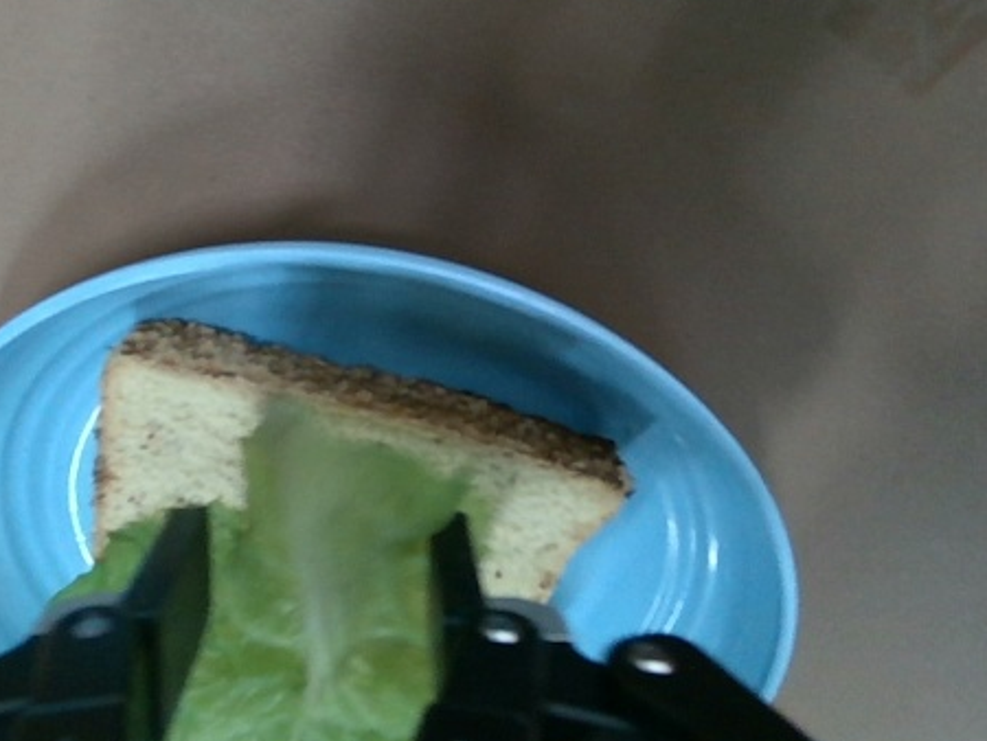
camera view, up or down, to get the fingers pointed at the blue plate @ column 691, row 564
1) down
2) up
1
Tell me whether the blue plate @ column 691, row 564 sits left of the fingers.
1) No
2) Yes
1
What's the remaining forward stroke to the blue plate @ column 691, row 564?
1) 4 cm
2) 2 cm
2
